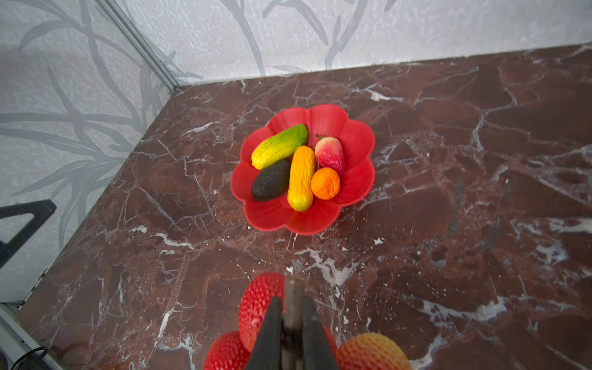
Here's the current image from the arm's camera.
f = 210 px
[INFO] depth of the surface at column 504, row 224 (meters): 0.27
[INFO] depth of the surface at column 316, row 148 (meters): 0.38
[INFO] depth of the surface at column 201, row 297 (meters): 0.35
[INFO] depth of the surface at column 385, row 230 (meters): 0.31
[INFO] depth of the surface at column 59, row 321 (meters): 0.41
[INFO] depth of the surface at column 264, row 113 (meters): 0.53
